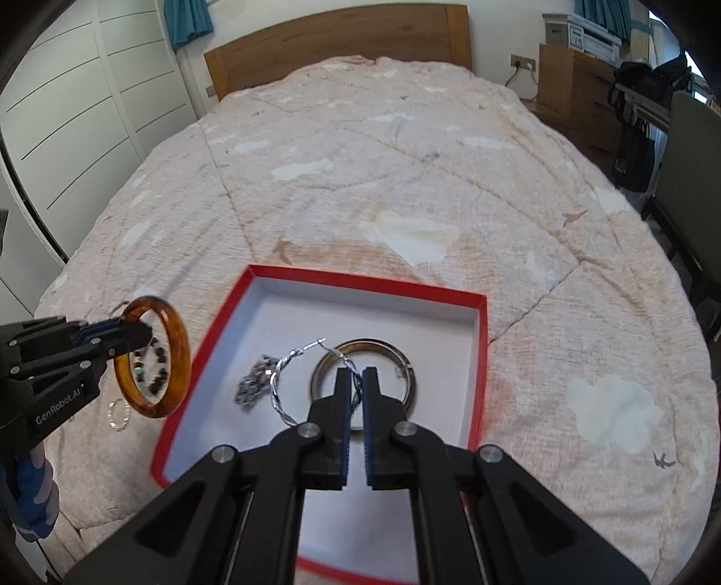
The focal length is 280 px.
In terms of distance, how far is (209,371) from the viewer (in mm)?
202

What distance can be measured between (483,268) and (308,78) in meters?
1.207

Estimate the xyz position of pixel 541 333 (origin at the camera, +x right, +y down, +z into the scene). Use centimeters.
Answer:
(15.0, 2.5, 18.8)

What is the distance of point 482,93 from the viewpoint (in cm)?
63.6

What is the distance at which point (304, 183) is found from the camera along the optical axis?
389mm

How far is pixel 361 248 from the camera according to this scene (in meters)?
0.268

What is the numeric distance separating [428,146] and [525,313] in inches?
14.66

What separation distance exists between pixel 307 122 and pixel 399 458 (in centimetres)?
77.9

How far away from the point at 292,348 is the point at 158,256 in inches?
11.75

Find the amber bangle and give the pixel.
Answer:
(176, 360)

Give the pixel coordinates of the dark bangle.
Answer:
[405,365]

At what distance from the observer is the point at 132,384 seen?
135 millimetres

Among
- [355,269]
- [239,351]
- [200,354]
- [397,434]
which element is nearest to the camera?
[397,434]

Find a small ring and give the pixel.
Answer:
[117,413]

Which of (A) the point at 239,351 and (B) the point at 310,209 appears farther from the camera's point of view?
(B) the point at 310,209

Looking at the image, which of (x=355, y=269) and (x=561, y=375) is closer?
(x=561, y=375)

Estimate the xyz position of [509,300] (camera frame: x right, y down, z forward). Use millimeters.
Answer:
(130, -2, 211)

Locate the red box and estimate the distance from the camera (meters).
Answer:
(360, 281), 0.216 meters

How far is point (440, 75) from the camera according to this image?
2.485 feet

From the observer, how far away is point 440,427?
0.170 metres

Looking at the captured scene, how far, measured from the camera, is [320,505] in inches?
5.88

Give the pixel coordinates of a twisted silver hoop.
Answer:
(274, 385)

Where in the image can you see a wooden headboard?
(338, 40)
